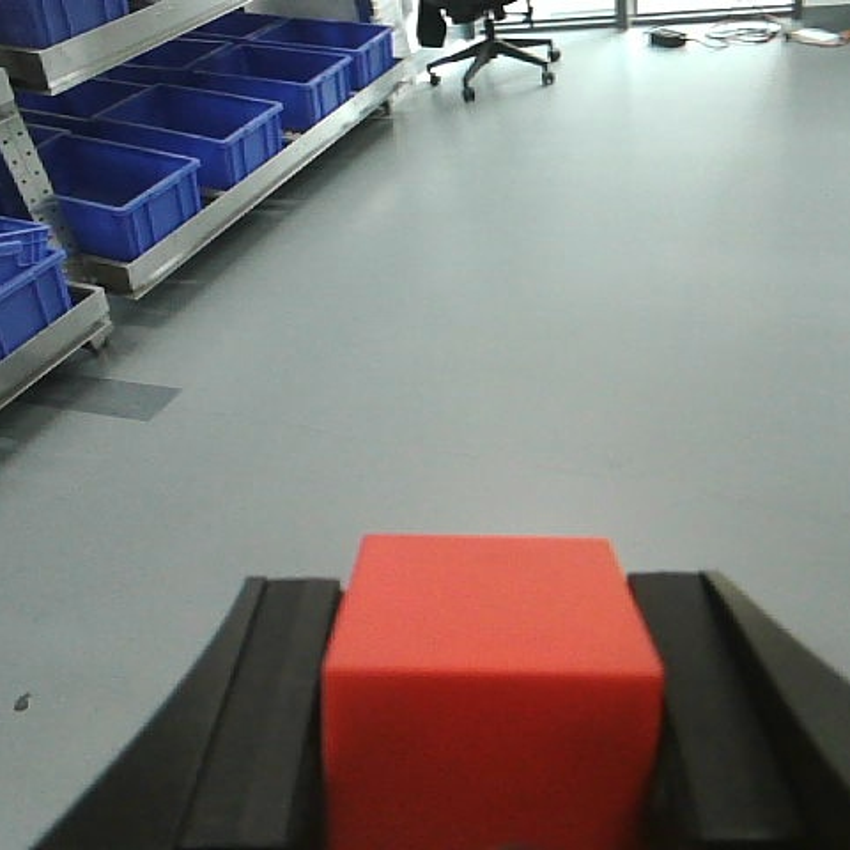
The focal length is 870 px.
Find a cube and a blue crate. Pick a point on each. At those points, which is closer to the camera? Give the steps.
Cube: pixel (493, 677), depth ~ 8.9 cm
Blue crate: pixel (179, 114), depth ~ 288.9 cm
Compare the depths: 8.9 < 288.9
Closer: cube
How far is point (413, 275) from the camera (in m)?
2.474
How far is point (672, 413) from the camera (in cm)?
176.7
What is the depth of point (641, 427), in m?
1.746
